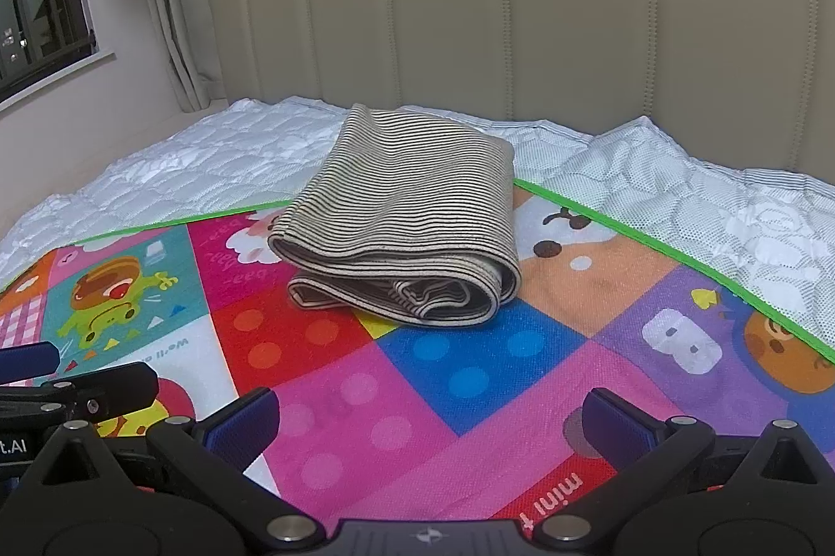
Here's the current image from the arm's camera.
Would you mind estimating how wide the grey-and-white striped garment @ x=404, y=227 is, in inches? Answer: 6.0 inches
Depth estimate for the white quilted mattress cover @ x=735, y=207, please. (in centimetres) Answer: 35.2 centimetres
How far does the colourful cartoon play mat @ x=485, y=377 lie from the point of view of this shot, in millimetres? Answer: 253 millimetres
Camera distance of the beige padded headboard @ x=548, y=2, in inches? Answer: 17.9 inches
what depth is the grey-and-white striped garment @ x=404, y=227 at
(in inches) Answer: 11.6 inches
